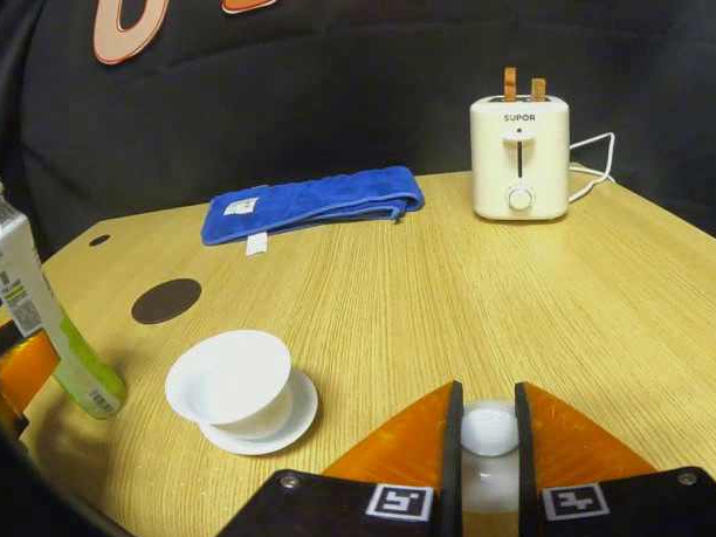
[INFO] the open teacup near (240, 383) compared to the teacup lid near (489, 432), nearer: teacup lid
[INFO] camera range to the table near (575, 309) (cm): 25.9
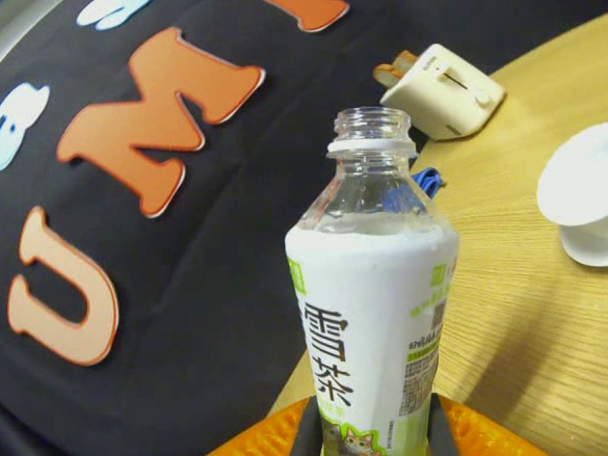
[INFO] the point at (312, 25) compared to the point at (410, 264), nearer: point at (410, 264)
[INFO] camera range to the point at (270, 243) (cm): 56.4
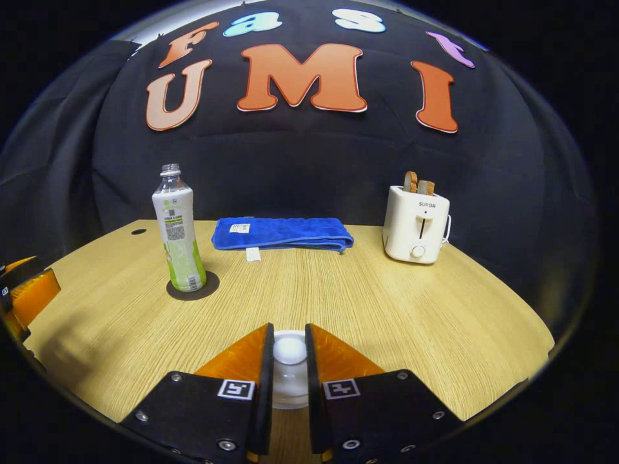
[INFO] the white toaster near (414, 224) compared to the folded blue towel near (282, 233), nearer: white toaster
[INFO] camera range to the wooden table near (387, 303) (cm): 28.1
